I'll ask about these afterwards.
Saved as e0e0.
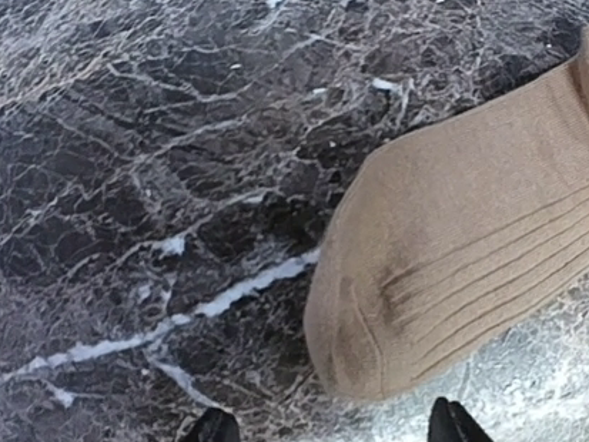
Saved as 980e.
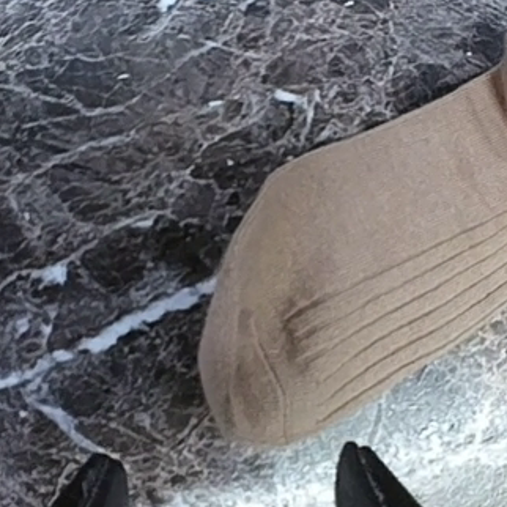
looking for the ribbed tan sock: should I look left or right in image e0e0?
right

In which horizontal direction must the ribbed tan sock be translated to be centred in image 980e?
left

